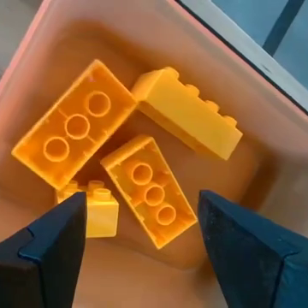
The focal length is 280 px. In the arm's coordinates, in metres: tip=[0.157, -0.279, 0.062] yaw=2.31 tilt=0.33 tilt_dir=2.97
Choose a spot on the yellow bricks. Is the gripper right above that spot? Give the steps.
Yellow bricks: pixel (75, 136)
Going straight down, the gripper lands at: (116, 174)
Gap right in the picture ~ -0.022 m
Gap up in the picture ~ 0.022 m
Picture right, in the arm's axes = (cos(yaw), sin(yaw)) = (cos(2.31), sin(2.31)) = (-0.674, 0.739)
Picture up, in the arm's axes = (-sin(yaw), cos(yaw)) = (-0.739, -0.674)
Move = gap right * picture right + gap up * picture up = -0.022 * (-0.674, 0.739) + 0.022 * (-0.739, -0.674) = (-0.001, -0.031) m
Target = tip + move = (0.157, -0.279) + (-0.001, -0.031) = (0.156, -0.310) m
Distance to move = sqrt((-0.001)**2 + (-0.031)**2) = 0.031 m
Lined up (within 0.02 m)? 0.031 >= 0.02, so no
